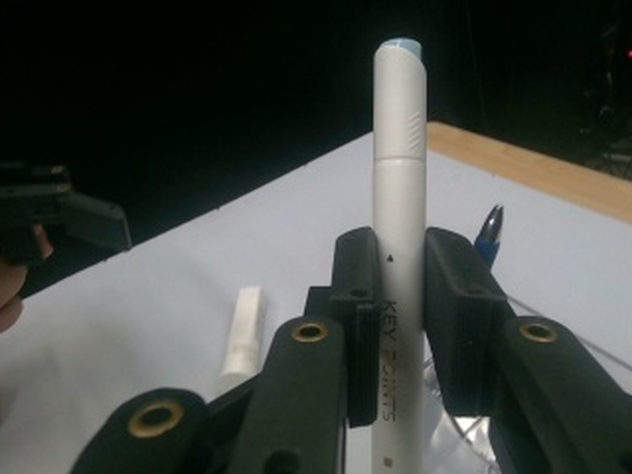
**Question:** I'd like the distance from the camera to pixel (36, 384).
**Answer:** 13.6 in

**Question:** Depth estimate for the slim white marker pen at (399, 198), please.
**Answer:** 3.3 in

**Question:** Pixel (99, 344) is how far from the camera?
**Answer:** 14.4 in

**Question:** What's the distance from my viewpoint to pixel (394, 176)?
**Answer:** 3.3 in

